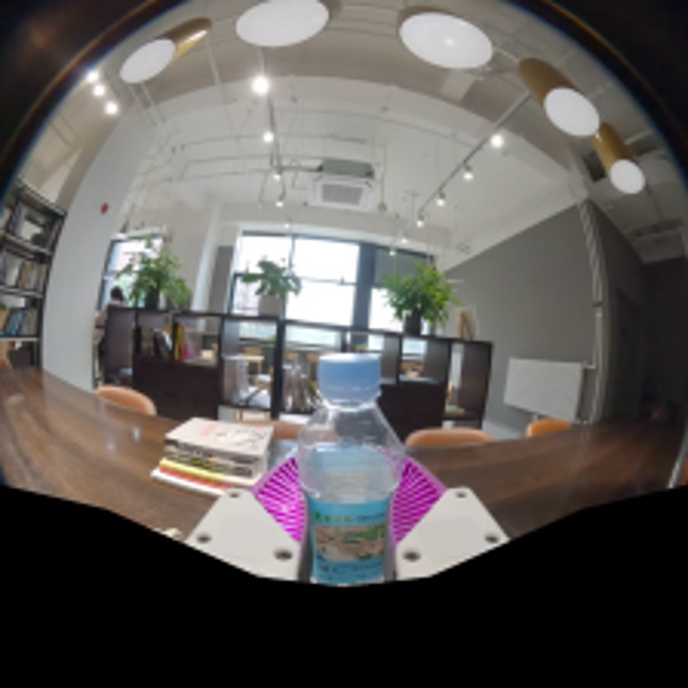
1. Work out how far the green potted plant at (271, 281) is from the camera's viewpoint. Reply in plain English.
From where the picture was taken, the green potted plant at (271, 281) is about 1817 mm away.
